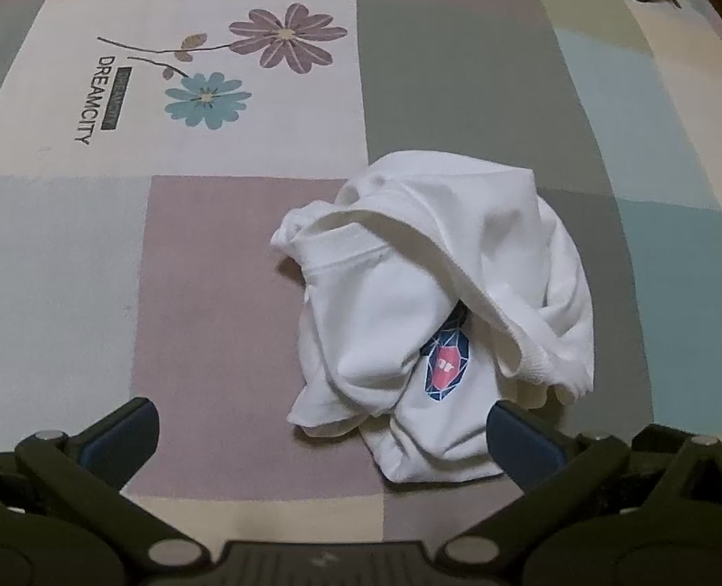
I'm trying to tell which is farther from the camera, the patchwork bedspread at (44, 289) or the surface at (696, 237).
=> the surface at (696, 237)
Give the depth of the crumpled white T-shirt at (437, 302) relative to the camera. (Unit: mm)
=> approximately 270 mm
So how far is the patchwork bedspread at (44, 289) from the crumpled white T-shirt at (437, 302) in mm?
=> approximately 266 mm
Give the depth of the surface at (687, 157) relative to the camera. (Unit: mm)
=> approximately 473 mm
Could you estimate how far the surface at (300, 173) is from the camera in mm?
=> approximately 375 mm
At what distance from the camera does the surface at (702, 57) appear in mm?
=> approximately 572 mm
